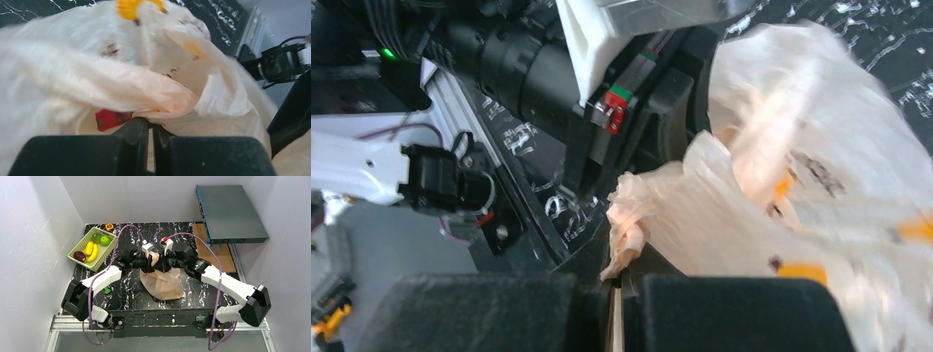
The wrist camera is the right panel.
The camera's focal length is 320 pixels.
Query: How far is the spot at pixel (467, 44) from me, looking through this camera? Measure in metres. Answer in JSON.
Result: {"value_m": 0.149}
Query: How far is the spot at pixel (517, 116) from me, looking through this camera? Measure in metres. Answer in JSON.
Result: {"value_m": 0.165}
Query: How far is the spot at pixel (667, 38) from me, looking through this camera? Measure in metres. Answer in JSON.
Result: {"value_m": 0.126}
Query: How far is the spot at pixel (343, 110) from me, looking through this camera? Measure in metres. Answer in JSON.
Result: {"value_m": 0.171}
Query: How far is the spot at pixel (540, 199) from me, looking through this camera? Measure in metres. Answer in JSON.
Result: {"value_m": 0.459}
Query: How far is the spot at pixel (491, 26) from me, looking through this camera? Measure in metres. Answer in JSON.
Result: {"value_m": 0.146}
